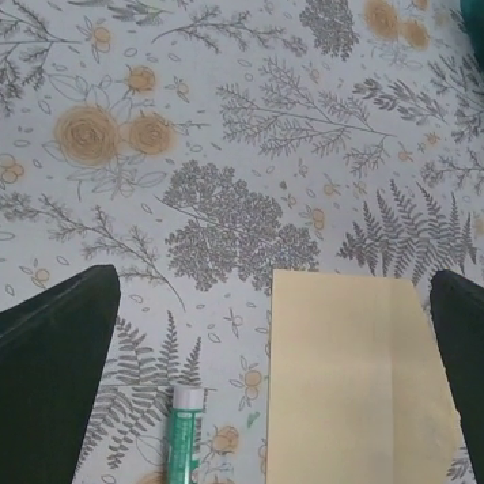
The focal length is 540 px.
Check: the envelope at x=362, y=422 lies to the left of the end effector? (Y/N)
N.
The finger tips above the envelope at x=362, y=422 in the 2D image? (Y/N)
Y.
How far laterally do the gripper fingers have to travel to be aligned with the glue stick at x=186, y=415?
55 mm left.
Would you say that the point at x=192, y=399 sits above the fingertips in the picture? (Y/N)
N.
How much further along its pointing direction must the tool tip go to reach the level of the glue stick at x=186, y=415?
35 mm.
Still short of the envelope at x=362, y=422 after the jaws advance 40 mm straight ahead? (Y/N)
Y.
